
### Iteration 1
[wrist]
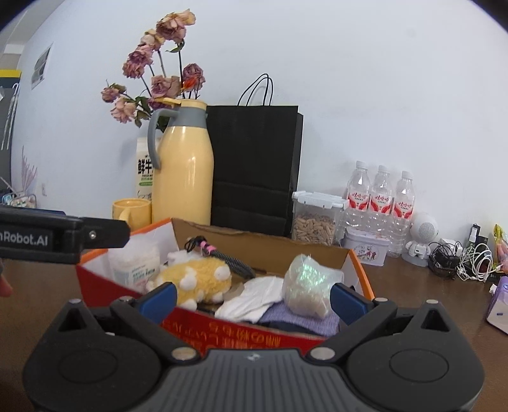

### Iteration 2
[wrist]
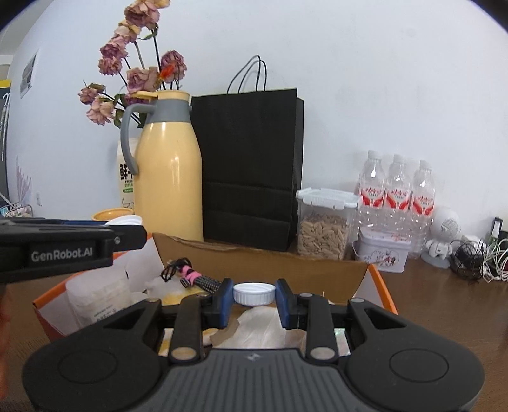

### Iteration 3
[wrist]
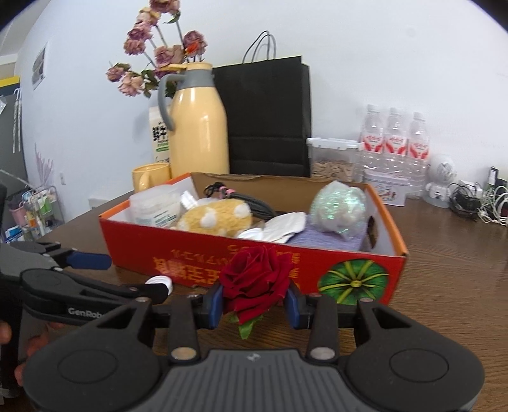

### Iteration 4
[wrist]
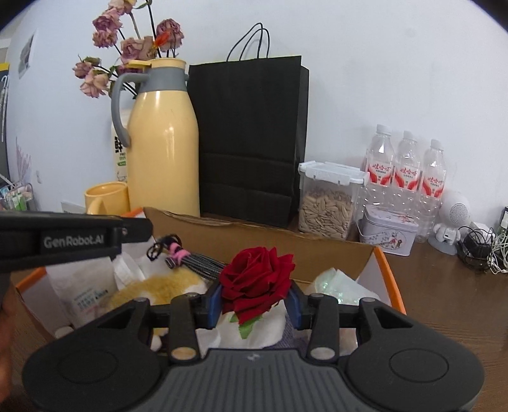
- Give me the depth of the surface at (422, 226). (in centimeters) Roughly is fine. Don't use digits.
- forty-one centimetres
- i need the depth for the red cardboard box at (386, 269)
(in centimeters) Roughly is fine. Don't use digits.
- twenty-one centimetres
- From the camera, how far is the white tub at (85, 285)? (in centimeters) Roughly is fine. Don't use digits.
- sixteen centimetres
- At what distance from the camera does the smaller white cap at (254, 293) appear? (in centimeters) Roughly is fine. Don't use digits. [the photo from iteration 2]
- twelve centimetres
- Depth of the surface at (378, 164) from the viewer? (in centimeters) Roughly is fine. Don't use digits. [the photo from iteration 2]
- forty-five centimetres
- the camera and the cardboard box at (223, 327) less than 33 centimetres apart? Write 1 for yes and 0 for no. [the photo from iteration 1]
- 1
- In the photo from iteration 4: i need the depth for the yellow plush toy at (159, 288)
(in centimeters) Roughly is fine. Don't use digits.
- nineteen centimetres
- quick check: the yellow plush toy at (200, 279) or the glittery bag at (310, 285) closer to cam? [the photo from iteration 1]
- the glittery bag
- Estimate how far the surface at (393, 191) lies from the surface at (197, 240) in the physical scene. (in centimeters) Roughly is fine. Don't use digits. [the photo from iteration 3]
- forty-four centimetres
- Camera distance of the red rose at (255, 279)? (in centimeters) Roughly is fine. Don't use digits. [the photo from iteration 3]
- twelve centimetres
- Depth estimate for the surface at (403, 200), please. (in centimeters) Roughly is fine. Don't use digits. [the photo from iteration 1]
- fifty centimetres
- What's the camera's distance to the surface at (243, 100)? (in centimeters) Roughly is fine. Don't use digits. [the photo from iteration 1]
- sixty-one centimetres
